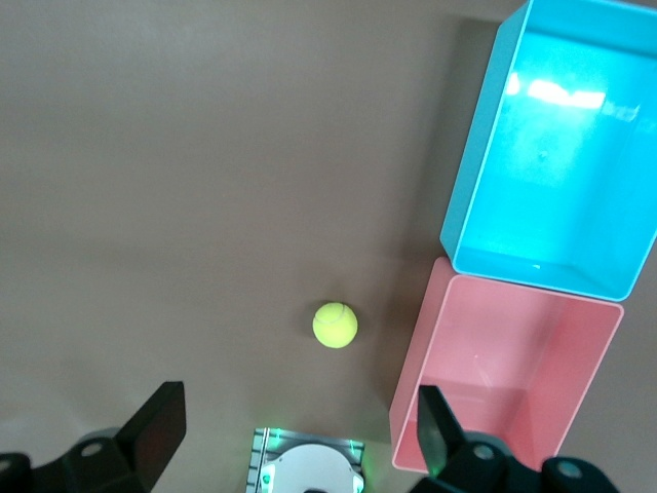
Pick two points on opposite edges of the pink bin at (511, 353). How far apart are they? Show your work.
True size ≈ 25.1 cm
Opposite edges: (406, 355), (577, 407)
Size in pixels = √((577 − 406)² + (407 − 355)²) = 179 px
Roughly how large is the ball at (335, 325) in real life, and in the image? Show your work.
True size ≈ 6.6 cm
Opposite edges: (335, 302), (335, 347)
Size in pixels = 347 − 302 = 45 px
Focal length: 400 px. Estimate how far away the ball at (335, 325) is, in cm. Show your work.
Distance from the camera = focal length × true size ÷ size in pixels = 400 × 6.6 ÷ 45 = 58.7 cm
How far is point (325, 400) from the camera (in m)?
0.678
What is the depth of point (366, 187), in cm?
56.6
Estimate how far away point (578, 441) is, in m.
0.708
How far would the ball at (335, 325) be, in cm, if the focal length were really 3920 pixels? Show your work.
Distance from the camera = focal length × true size ÷ size in pixels = 3920 × 6.6 ÷ 45 = 574.9 cm
